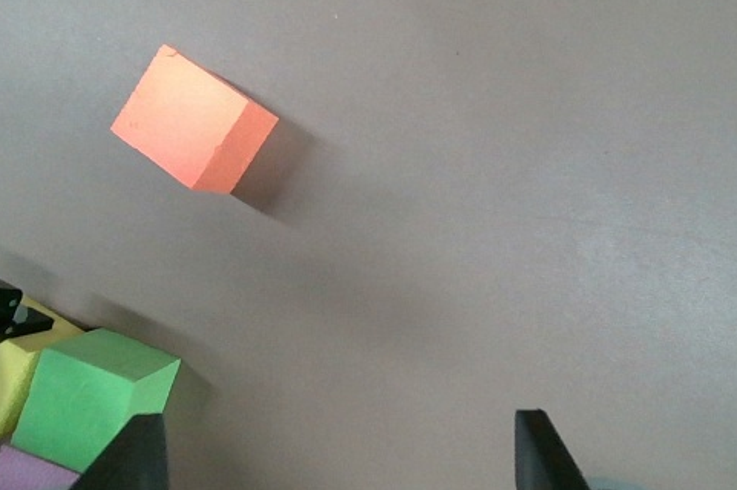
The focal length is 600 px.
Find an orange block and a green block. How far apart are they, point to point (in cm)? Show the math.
Orange block: at (201, 129), depth ~ 32.6 cm
Green block: at (95, 378), depth ~ 33.0 cm
Gap across the image ~ 15.2 cm
Depth gap = 33.0 - 32.6 = 0.4 cm
Total distance = sqrt(gap across the image**2 + depth gap**2) = sqrt(15.2**2 + 0.4**2) = 15.2 cm
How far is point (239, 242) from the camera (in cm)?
38.4
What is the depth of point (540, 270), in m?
0.358
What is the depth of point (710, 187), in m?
0.346
